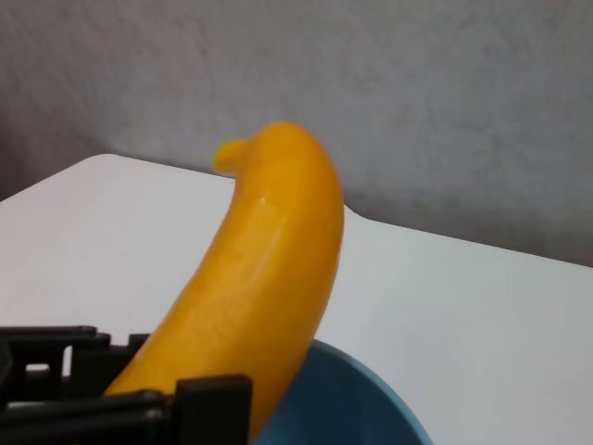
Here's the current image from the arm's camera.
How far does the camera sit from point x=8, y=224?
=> 26.7 inches, roughly.
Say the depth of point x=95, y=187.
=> 29.4 inches.
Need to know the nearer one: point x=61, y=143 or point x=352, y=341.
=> Pretty sure it's point x=352, y=341.
